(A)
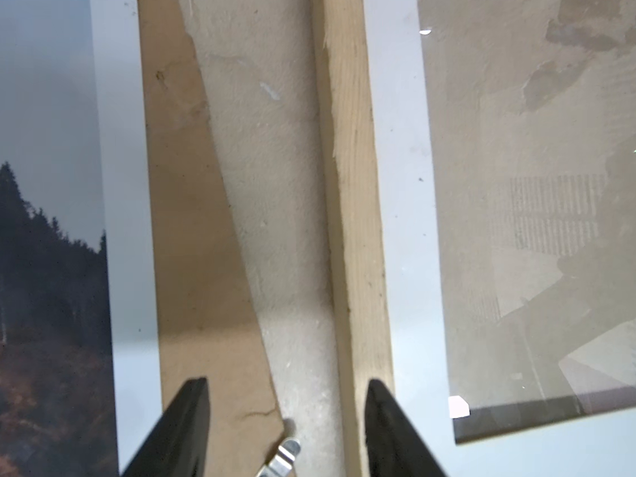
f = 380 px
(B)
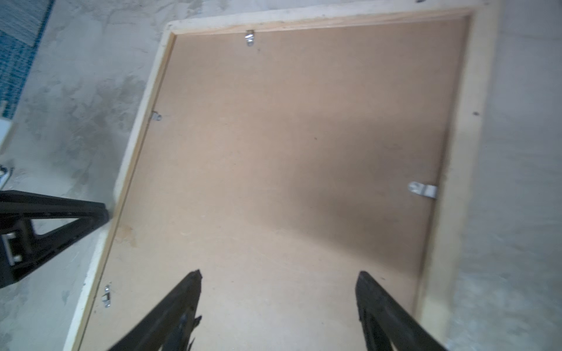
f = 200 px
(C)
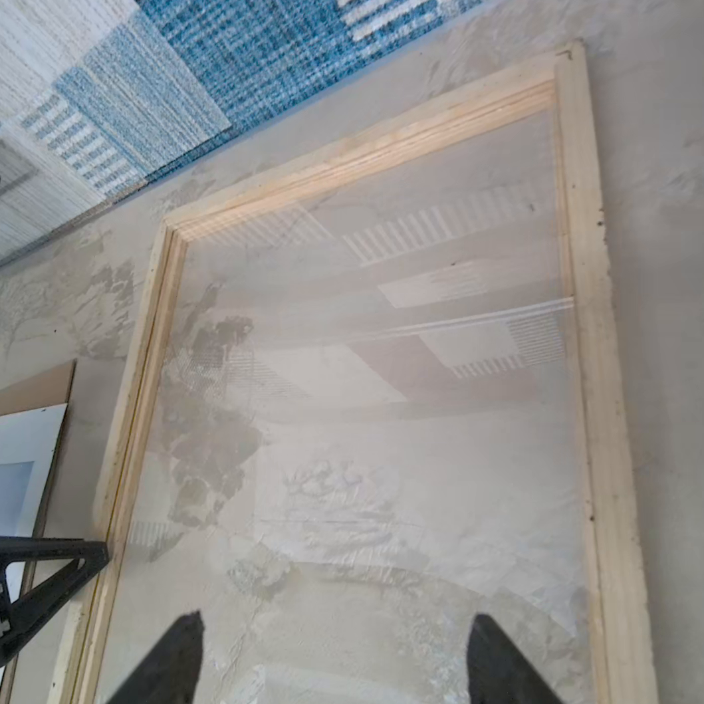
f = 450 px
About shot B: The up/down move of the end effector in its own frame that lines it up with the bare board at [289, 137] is 30 mm up.
